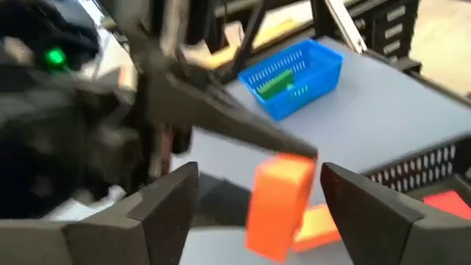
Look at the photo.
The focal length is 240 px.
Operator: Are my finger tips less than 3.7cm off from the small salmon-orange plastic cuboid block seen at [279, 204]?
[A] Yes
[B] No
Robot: A
